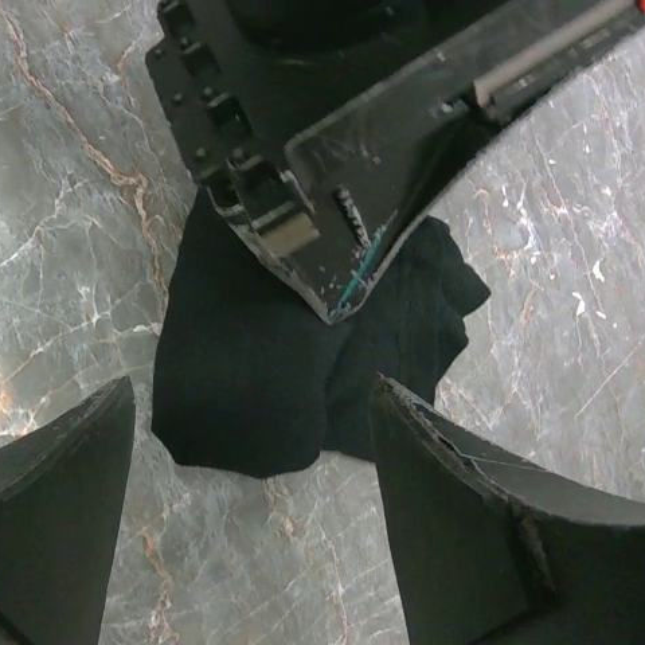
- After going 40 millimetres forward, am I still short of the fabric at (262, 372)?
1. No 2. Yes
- 1. No
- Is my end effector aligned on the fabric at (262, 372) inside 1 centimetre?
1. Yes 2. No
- 2. No
